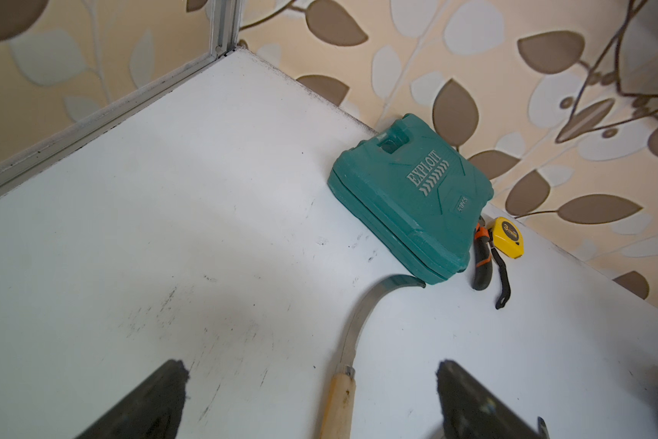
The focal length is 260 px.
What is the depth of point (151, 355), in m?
0.185
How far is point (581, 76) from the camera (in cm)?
37.5
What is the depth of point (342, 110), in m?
0.513
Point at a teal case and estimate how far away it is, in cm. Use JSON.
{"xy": [408, 185], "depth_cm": 32.6}
